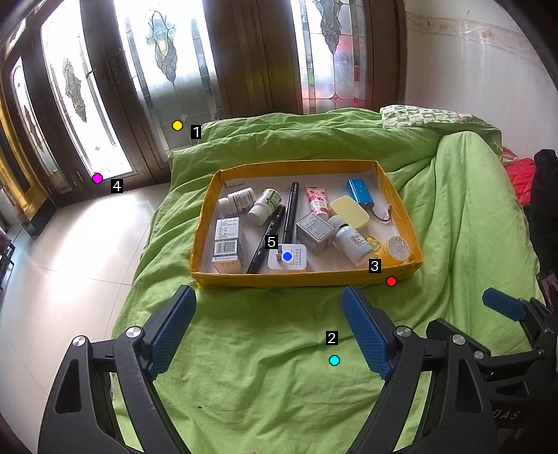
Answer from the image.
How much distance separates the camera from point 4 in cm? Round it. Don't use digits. One hundred thirty-three centimetres.
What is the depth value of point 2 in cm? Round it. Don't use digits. Twenty centimetres.
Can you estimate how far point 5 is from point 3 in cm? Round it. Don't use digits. Fifteen centimetres.
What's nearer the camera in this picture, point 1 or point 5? Point 5.
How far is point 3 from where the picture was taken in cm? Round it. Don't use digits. Twenty-five centimetres.
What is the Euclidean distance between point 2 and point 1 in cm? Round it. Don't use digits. One hundred thirty-two centimetres.
